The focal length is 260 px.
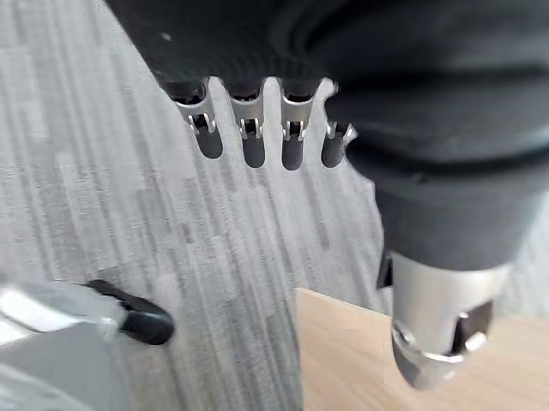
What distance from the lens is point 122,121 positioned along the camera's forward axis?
21.81 inches

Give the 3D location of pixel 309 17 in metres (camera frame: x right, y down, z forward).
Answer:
(0.004, -0.031, 0.041)

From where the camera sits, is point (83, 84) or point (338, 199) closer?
point (83, 84)

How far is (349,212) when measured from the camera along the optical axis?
0.756 metres

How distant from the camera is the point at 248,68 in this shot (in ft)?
0.198

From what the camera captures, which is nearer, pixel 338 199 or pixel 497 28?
pixel 497 28

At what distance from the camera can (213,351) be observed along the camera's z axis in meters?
0.568

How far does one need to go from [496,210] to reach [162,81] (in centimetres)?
8.8

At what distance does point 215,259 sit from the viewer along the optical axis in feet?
1.951

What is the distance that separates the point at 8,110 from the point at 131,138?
0.209 metres

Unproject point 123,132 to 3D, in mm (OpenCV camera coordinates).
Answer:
(-336, -173, 552)

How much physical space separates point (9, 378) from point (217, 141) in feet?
0.675

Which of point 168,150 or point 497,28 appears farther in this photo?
point 168,150

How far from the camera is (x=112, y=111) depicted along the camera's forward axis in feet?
1.802

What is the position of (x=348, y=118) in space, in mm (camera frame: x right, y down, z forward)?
(13, -18, 50)

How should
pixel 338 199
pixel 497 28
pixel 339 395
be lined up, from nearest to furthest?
pixel 497 28, pixel 339 395, pixel 338 199

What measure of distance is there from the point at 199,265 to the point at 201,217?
10.6 centimetres

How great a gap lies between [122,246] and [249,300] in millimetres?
296

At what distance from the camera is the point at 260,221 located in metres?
0.648

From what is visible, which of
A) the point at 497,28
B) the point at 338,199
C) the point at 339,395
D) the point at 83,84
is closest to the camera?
the point at 497,28

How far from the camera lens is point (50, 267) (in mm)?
477

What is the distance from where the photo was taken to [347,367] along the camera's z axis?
423mm

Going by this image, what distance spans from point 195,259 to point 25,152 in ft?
1.220
